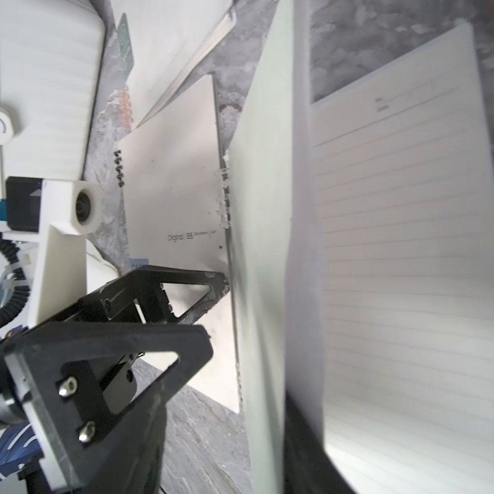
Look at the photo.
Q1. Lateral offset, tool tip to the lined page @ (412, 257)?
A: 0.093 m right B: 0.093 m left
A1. A

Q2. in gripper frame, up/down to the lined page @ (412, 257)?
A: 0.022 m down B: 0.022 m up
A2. B

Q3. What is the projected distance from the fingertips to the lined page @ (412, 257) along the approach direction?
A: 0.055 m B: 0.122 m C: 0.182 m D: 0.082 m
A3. A

